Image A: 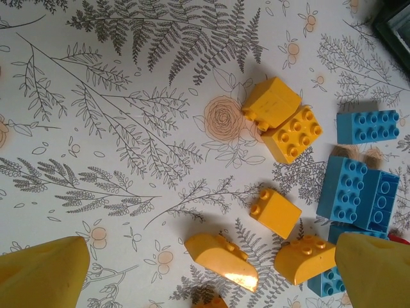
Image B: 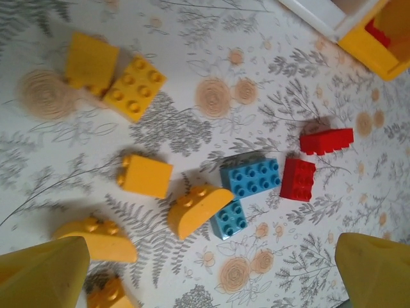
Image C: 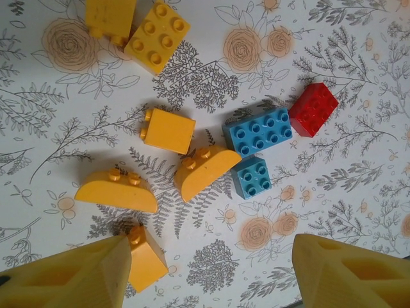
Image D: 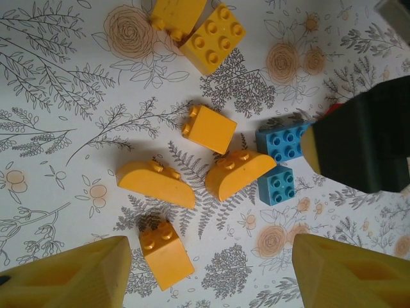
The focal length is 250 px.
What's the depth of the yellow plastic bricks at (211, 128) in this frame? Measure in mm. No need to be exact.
approximately 218 millimeters
